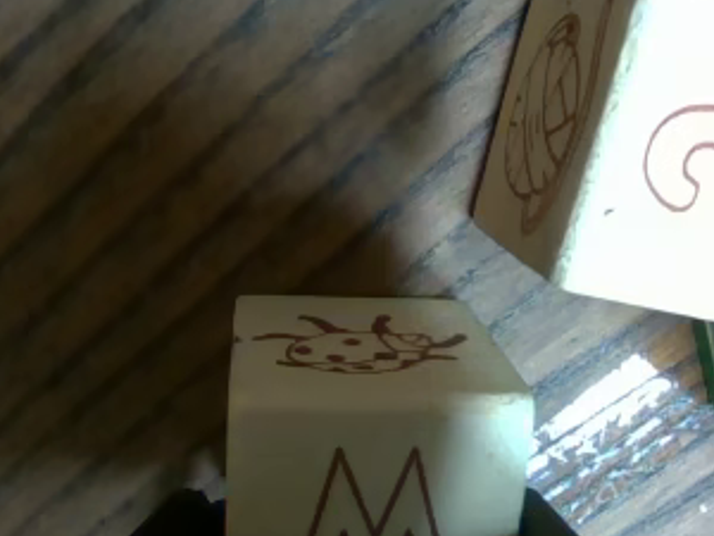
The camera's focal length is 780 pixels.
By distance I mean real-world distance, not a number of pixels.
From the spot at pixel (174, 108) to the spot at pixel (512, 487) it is 5.8 cm.
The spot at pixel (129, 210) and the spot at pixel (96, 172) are 0.6 cm apart.
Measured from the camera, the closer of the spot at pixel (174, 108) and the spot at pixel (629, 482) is the spot at pixel (174, 108).
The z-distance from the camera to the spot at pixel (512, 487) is 8.0 cm.
